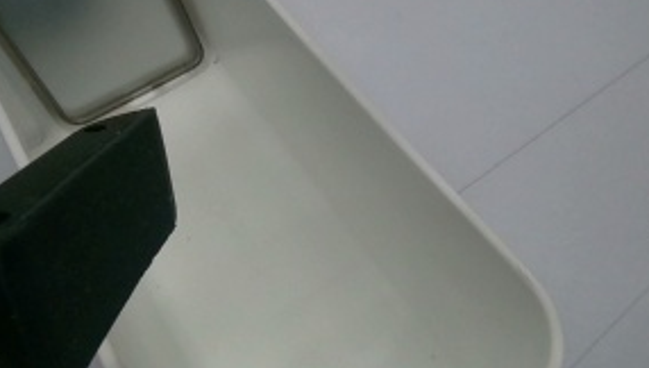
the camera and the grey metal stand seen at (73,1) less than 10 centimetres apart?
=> no
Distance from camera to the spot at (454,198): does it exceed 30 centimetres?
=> no
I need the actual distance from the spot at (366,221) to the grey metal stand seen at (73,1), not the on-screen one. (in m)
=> 0.17
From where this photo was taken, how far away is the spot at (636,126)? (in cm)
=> 26
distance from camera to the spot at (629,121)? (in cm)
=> 27
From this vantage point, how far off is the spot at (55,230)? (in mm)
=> 66
